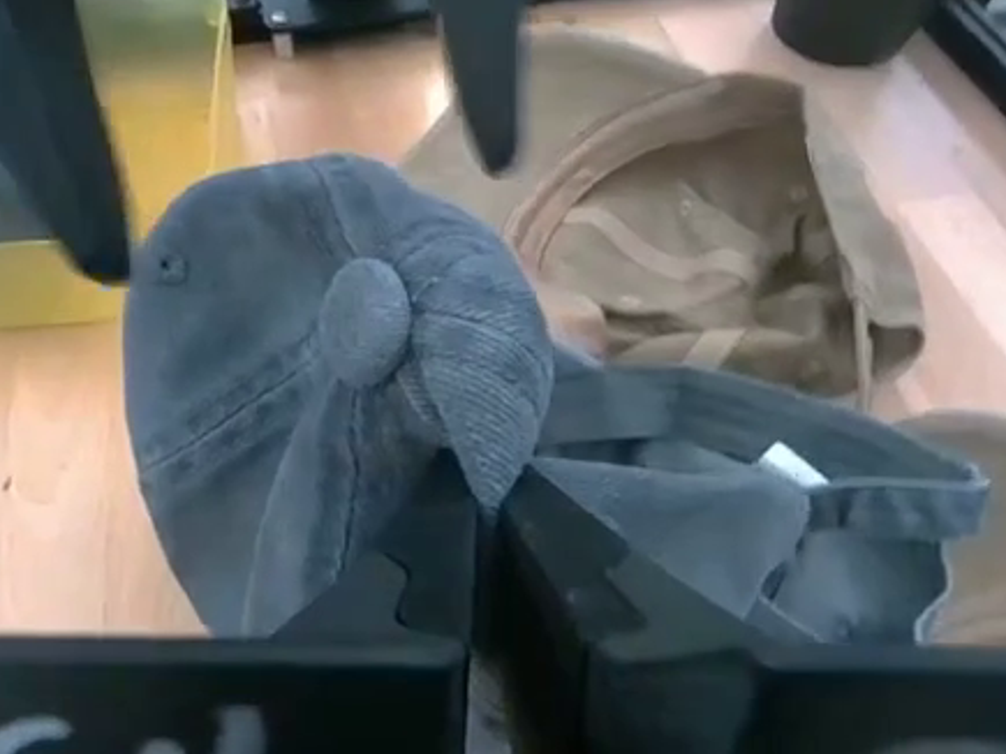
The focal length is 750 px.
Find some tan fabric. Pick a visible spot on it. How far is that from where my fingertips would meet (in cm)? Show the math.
Where the fingertips would meet: at (475, 498), depth ≈ 10.9 cm
Tan fabric: at (681, 209), depth ≈ 39.4 cm
Ahead = object depth − fingertip depth = 39.4 − 10.9 = 28.5 cm
Right of the fingertips ≈ 13.6 cm
Down from the fingertips ≈ -10.3 cm
Total distance = √(ahead² + right² + down²) = √(28.5² + 13.6² + (-10.3)²) = 33.2 cm
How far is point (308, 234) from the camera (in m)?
0.118
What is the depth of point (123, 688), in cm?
3.4
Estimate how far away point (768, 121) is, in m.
0.356
